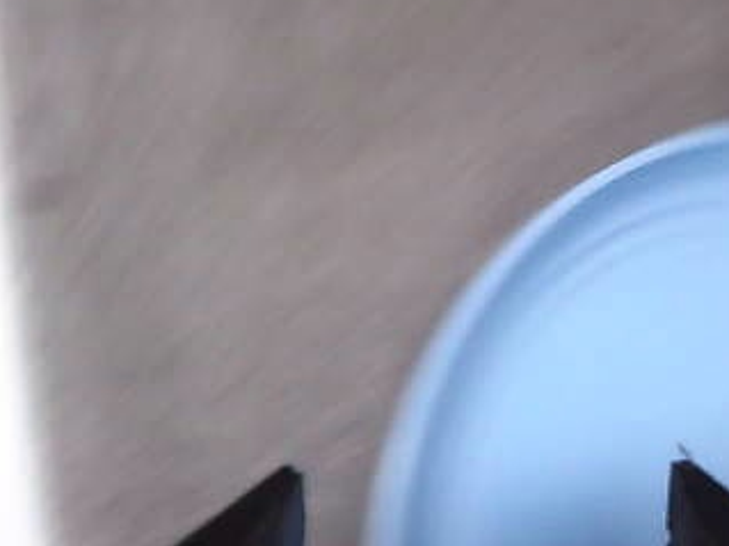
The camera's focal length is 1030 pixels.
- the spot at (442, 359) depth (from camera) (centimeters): 21.2
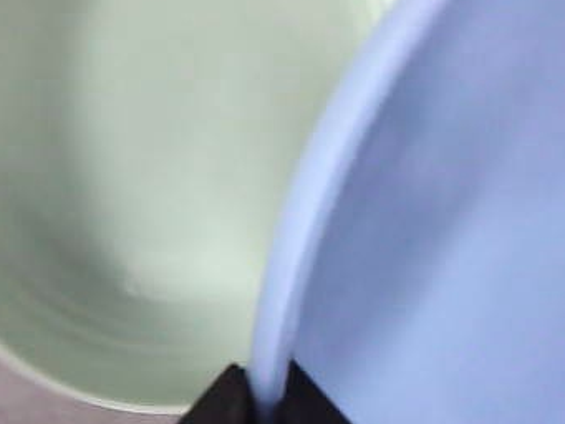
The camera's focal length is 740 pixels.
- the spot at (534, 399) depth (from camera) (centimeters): 20.8
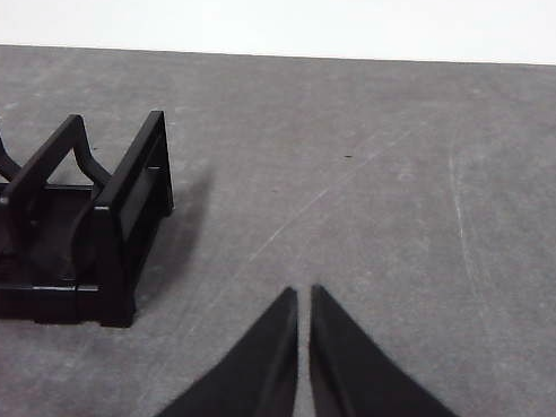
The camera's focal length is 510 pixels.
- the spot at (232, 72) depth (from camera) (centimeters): 63.9
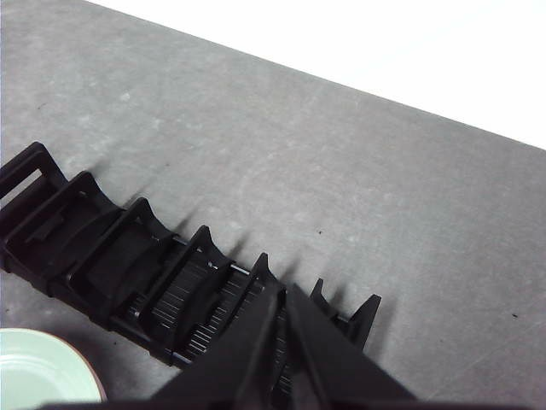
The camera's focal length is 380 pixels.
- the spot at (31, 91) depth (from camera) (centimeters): 59.7
